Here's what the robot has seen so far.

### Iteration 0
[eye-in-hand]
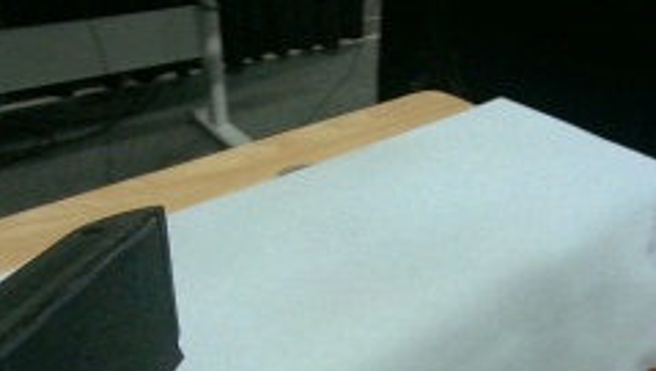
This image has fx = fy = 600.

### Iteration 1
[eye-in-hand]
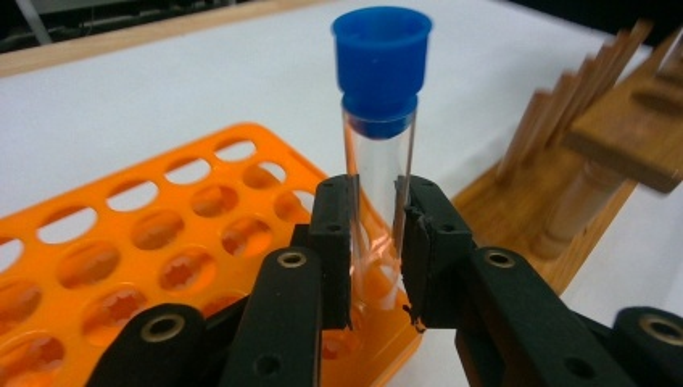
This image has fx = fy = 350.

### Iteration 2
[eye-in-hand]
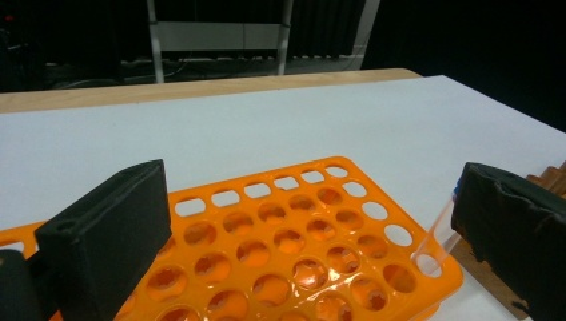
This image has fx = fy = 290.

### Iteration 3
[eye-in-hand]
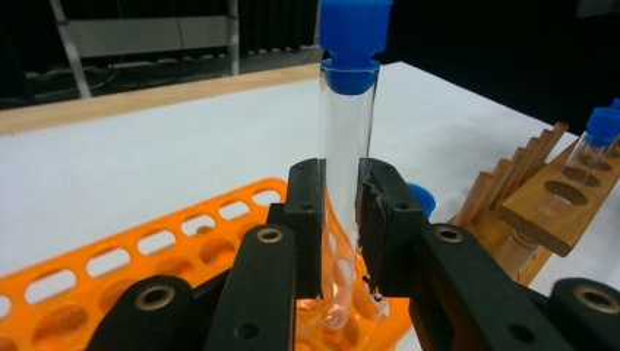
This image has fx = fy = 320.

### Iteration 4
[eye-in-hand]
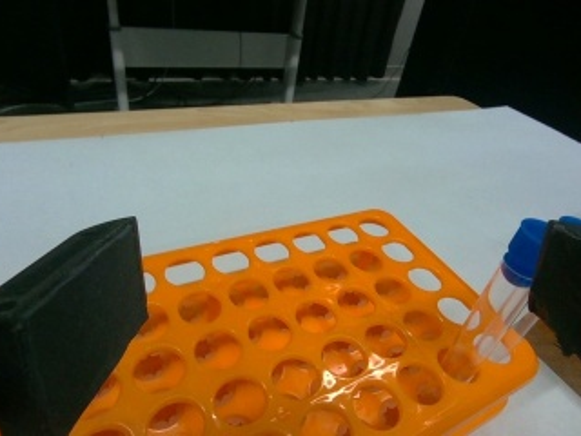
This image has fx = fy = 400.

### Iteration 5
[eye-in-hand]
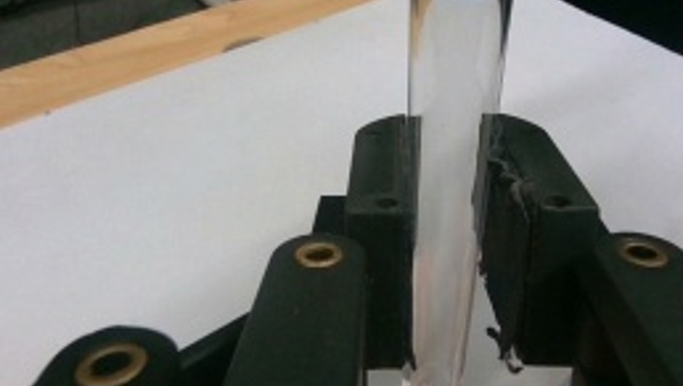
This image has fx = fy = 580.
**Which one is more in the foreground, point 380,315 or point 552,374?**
Point 380,315.

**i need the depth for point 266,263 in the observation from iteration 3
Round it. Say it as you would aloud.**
Six centimetres.

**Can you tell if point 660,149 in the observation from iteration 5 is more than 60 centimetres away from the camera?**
No.

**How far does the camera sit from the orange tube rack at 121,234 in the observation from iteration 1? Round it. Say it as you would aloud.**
Twelve centimetres.

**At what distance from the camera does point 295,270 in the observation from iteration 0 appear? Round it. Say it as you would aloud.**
Thirty-eight centimetres.

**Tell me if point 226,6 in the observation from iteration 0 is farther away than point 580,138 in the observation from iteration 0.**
Yes.

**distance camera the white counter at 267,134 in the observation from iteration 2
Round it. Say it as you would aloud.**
Thirty-four centimetres.

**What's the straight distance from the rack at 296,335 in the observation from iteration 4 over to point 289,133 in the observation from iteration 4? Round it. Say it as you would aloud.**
Thirty centimetres.

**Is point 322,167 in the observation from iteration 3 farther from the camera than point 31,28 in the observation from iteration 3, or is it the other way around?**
Point 31,28 in the observation from iteration 3.

